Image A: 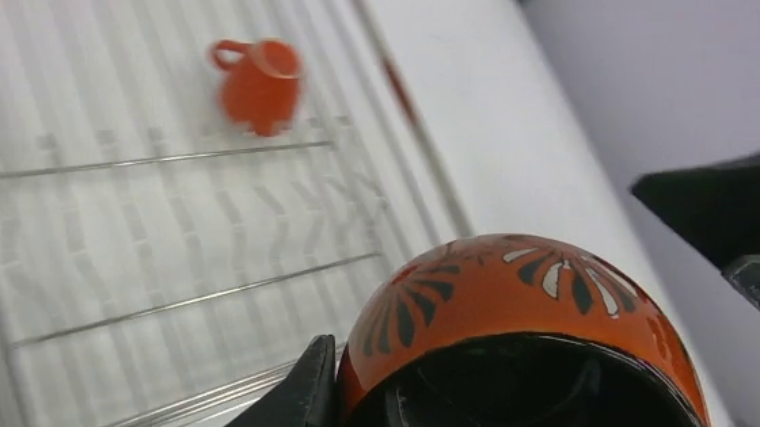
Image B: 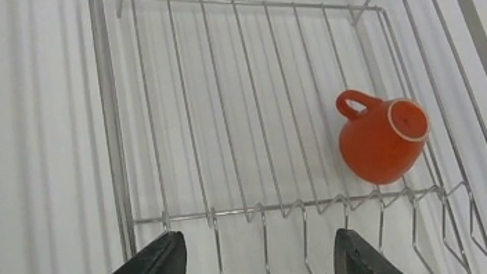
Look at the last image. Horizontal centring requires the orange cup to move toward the left.
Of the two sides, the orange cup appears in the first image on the left.
